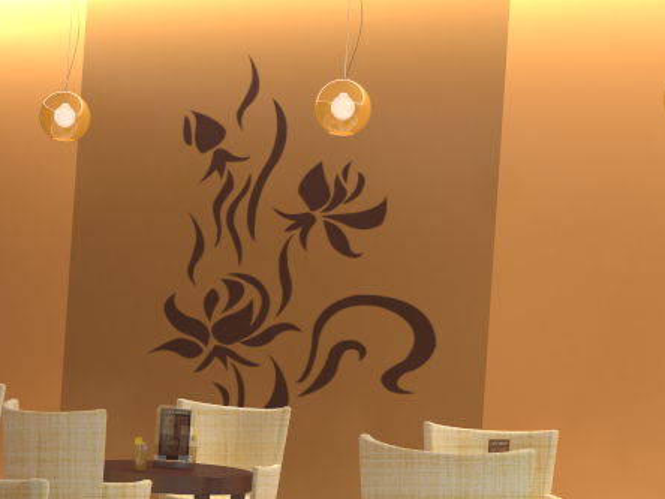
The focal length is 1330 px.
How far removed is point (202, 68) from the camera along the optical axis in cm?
899

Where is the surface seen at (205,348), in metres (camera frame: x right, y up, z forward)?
(-0.84, -0.66, 8.77)

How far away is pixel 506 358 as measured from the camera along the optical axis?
25.9 ft

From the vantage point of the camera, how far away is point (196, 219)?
890 cm

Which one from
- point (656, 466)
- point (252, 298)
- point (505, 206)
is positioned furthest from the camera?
point (252, 298)

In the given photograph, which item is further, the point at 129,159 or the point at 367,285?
the point at 129,159

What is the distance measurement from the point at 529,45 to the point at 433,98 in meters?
0.65

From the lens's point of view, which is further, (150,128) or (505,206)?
(150,128)

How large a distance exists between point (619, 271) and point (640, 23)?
142 cm

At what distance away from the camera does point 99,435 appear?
19.7ft

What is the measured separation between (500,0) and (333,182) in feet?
4.90

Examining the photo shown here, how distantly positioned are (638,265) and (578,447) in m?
1.09

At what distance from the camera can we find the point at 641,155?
768 centimetres

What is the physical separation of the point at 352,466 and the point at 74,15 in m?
3.80

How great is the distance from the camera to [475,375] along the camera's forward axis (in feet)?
26.1

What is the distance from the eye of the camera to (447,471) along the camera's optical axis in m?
5.09

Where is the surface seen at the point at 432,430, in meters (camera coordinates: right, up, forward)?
(0.53, -0.97, 7.06)

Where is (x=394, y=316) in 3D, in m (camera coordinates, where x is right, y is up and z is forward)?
(0.38, -0.42, 8.21)

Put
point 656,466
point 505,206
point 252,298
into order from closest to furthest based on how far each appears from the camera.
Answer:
point 656,466, point 505,206, point 252,298

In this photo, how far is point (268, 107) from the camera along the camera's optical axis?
8747 mm

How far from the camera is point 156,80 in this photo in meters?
9.15

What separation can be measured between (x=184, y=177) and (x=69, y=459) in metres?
3.32
